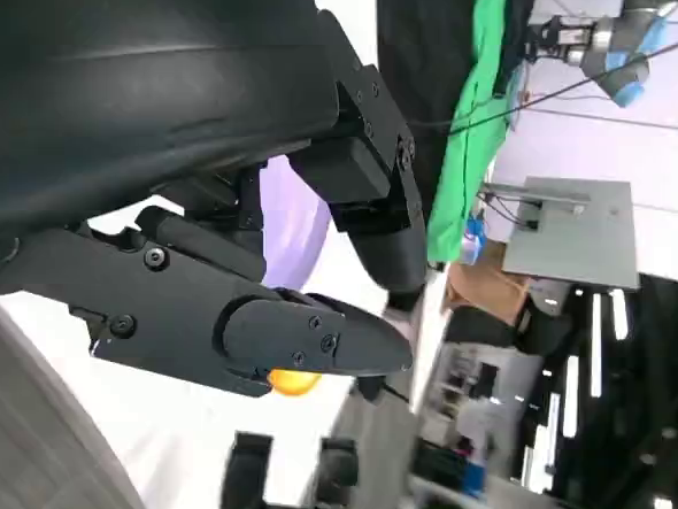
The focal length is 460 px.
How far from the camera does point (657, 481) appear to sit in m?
3.868

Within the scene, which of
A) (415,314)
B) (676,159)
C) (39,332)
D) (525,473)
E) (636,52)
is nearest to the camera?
(39,332)

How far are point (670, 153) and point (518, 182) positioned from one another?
0.638 meters

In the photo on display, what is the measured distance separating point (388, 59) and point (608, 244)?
910 mm

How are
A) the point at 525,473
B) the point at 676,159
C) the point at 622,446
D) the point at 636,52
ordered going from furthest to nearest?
the point at 525,473 → the point at 622,446 → the point at 676,159 → the point at 636,52

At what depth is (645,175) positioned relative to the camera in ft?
6.526

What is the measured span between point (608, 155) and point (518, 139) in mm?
397

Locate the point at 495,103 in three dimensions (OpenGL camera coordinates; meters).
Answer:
(0.385, 0.371, -1.097)

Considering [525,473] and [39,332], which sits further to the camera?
[525,473]

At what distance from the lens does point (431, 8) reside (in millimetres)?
724

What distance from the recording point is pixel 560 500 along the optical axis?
5.144 meters

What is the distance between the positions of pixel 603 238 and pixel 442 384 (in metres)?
4.950

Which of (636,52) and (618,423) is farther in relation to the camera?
(618,423)

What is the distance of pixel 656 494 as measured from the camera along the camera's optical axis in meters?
3.839

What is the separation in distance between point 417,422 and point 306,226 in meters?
6.390

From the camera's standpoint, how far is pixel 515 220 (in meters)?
1.472

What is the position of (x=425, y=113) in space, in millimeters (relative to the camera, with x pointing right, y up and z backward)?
(162, 265, -838)

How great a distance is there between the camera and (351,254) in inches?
26.51

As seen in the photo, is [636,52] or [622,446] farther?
[622,446]

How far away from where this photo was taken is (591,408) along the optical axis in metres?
5.084

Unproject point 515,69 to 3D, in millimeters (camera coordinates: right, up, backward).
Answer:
(460, 485, -1161)

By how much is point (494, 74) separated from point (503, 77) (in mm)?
107

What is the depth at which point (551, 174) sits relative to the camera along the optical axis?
2.171 meters
